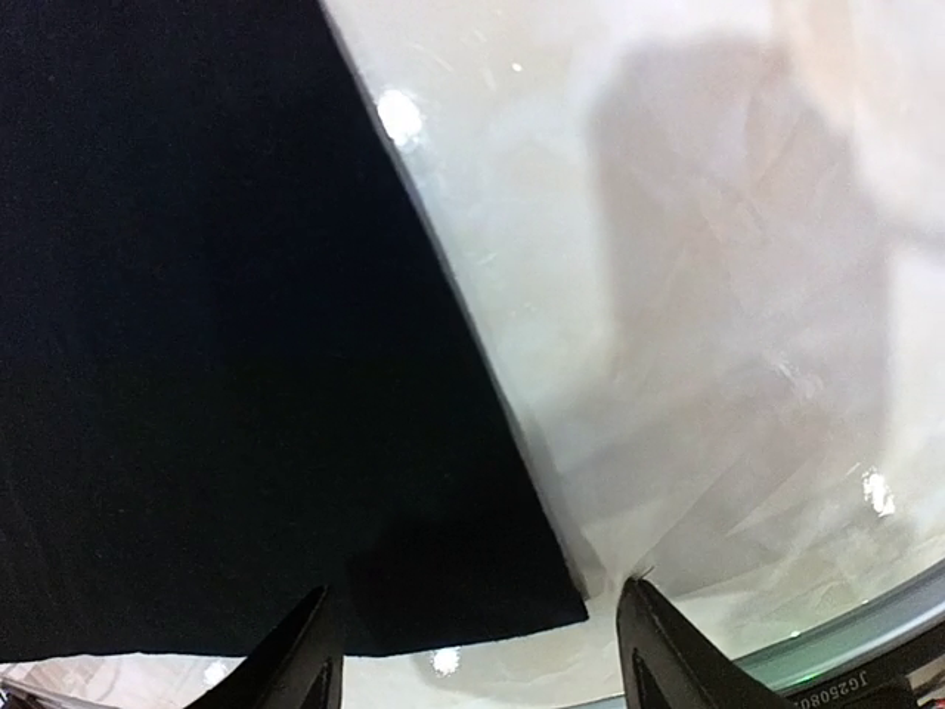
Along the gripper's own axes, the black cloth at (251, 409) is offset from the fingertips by 4 cm left, 4 cm up and 1 cm forward.
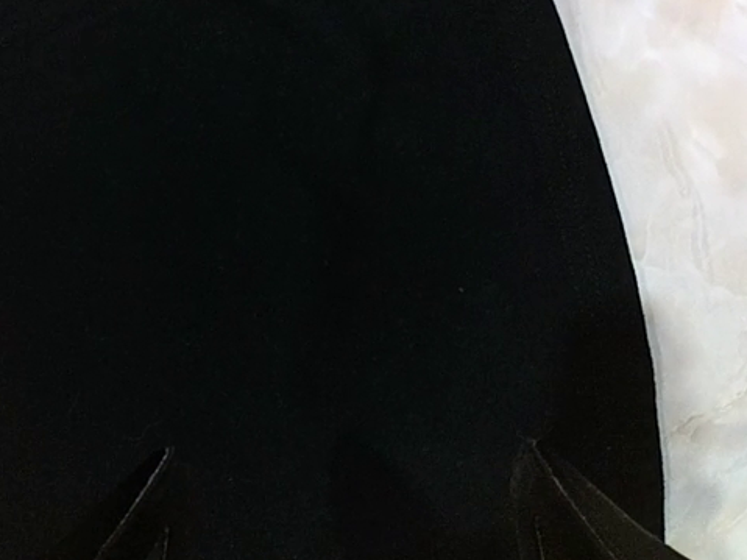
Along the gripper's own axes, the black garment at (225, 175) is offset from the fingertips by 4 cm left, 2 cm up and 11 cm forward.
